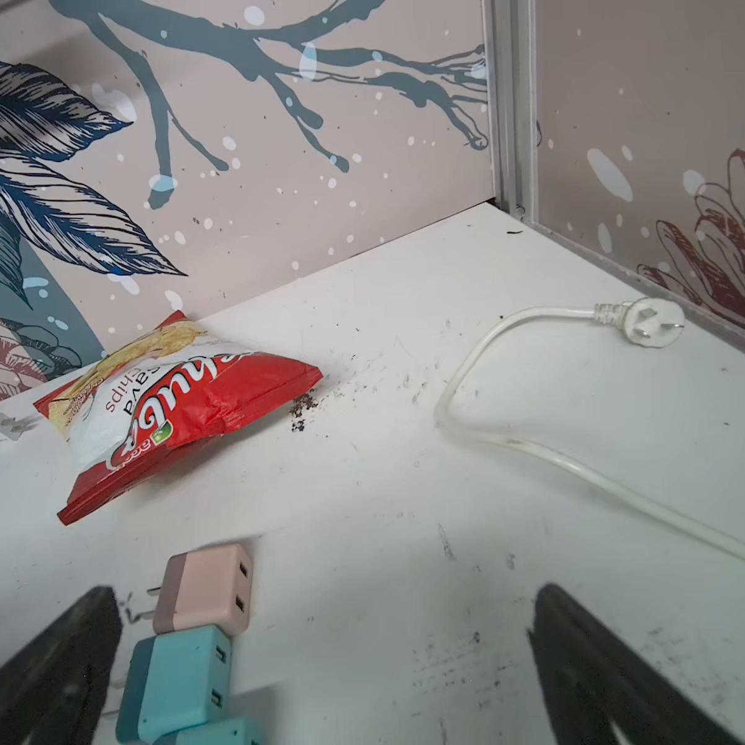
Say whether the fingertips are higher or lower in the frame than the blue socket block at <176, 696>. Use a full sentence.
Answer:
The fingertips are higher in the frame.
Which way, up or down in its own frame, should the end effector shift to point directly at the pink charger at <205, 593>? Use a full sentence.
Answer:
To aim directly at the pink charger at <205, 593>, the end effector must shift, in its own frame, down.
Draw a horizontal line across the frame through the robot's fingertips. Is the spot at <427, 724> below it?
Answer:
Yes.
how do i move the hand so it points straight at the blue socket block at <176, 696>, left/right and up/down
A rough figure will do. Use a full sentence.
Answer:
Before approaching the blue socket block at <176, 696>, the arm must first move 7 centimetres left and 13 centimetres down.
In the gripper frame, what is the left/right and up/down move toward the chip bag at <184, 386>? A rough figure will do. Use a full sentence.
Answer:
The in-plane displacement from the gripper axis to the chip bag at <184, 386> amounts to 10 centimetres left and 7 centimetres down.
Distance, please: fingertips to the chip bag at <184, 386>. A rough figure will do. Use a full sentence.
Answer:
Right now, the chip bag at <184, 386> is 25 centimetres from the gripper tips.
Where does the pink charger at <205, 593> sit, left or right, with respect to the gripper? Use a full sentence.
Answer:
With respect to the fingers, the pink charger at <205, 593> is located on the left.
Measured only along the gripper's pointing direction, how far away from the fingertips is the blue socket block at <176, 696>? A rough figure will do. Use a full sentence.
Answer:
Looking down the gripper's axis, the fingertips are behind the blue socket block at <176, 696> by 5 centimetres.
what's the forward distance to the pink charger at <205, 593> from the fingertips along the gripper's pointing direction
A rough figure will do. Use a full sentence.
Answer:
To be level with the pink charger at <205, 593>, the gripper must still advance 9 centimetres.
